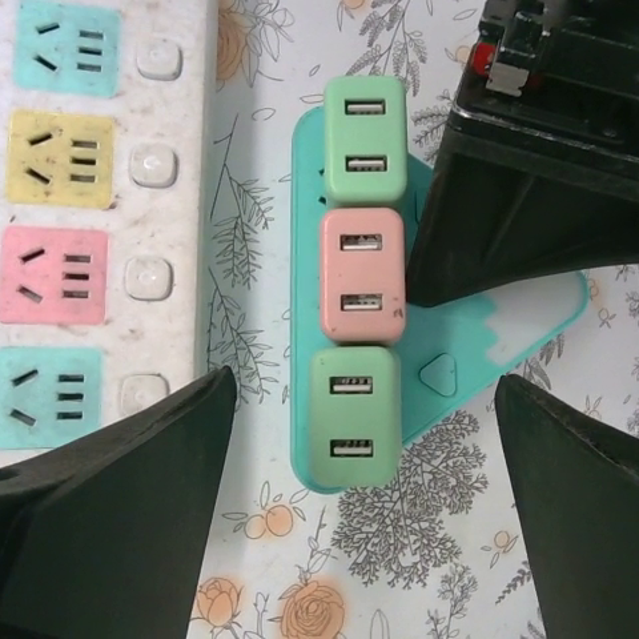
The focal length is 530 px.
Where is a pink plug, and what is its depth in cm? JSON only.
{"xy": [362, 273], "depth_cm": 15.5}
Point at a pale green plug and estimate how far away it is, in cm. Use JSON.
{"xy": [365, 123], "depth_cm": 16.0}
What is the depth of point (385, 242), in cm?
15.5
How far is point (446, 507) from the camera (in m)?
0.24
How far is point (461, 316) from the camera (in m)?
0.20
